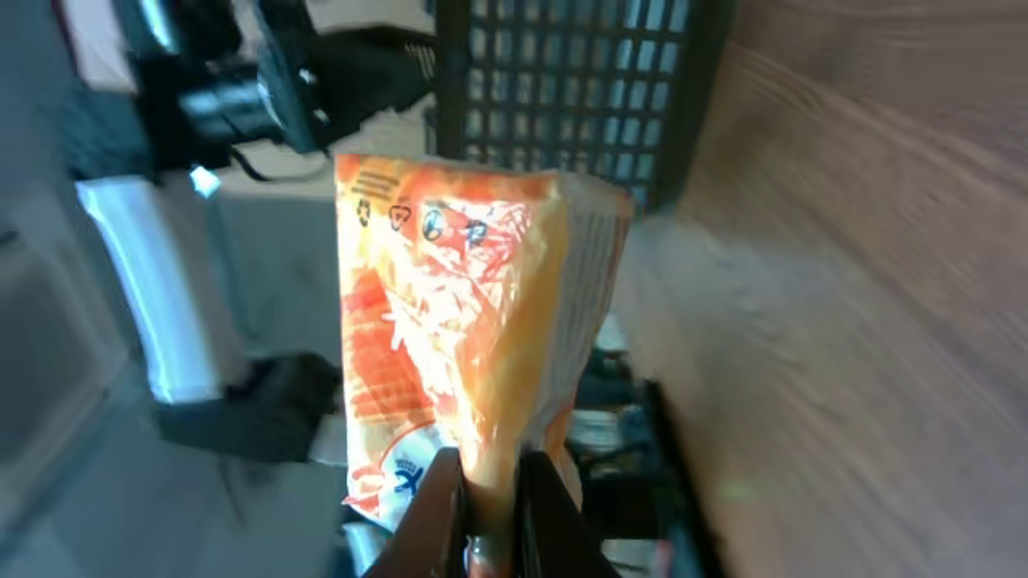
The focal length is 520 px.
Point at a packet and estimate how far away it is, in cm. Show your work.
Location: (468, 305)
Edge pixels: (484, 167), (484, 495)
Apparent size = 495 - 167 = 328 px
True size ≈ 4.7 cm
Distance from the camera = focal length · true size / apparent size = 520 · 4.7 / 328 = 7.5 cm
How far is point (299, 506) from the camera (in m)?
3.203
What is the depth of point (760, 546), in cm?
38.8
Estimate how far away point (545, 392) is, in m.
0.077
